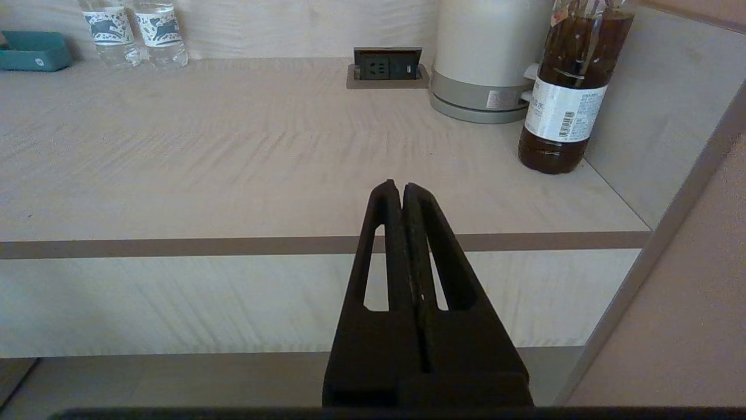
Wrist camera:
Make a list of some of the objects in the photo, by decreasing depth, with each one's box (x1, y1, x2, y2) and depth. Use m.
- clear water bottle: [79, 0, 141, 68]; 0.629 m
- teal tray: [0, 31, 72, 72]; 0.627 m
- clear water bottle: [133, 0, 188, 69]; 0.614 m
- black power outlet: [354, 48, 422, 80]; 0.607 m
- white electric kettle: [430, 0, 554, 124]; 0.426 m
- brown plastic bottle: [519, 0, 636, 174]; 0.298 m

